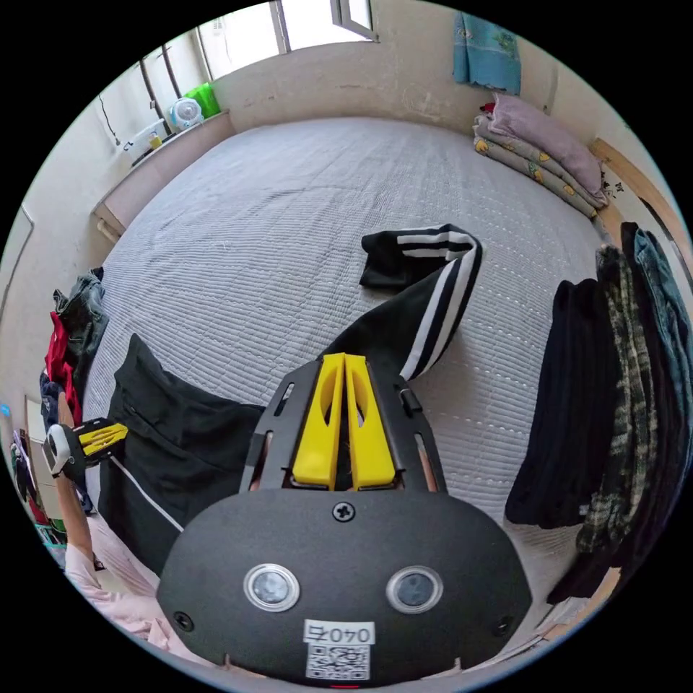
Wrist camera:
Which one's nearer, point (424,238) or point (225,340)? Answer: Point (424,238), it seems.
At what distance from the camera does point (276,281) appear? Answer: Close to 0.28 m.
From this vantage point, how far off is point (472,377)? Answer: 0.22 m, roughly.
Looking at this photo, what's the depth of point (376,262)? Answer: About 0.27 m from the camera.
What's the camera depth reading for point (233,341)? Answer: 0.26 m.
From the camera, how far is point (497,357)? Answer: Estimated at 0.23 m.
